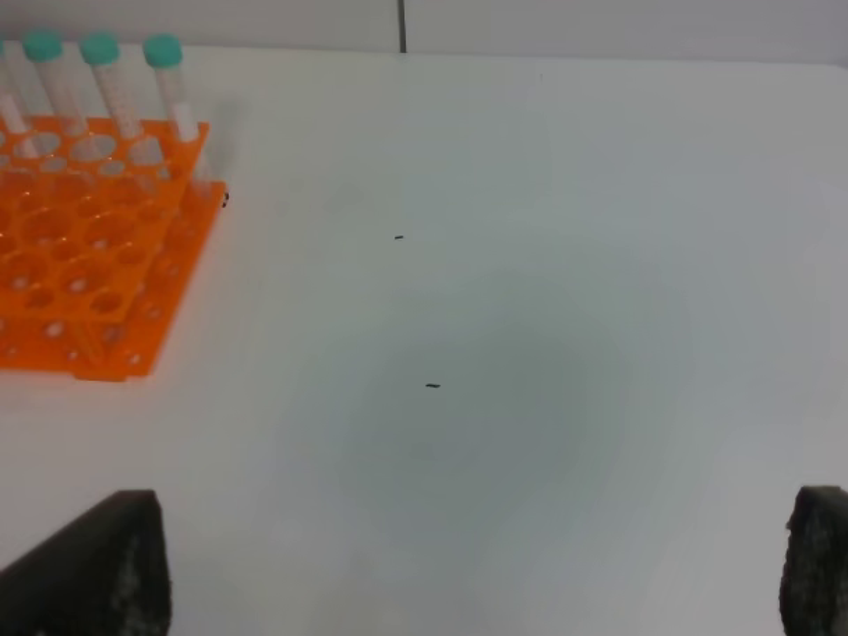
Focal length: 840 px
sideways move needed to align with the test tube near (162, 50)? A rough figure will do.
16 cm left.

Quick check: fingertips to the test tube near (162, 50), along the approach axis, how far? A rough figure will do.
40 cm.

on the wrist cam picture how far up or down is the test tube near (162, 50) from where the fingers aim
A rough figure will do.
4 cm up.

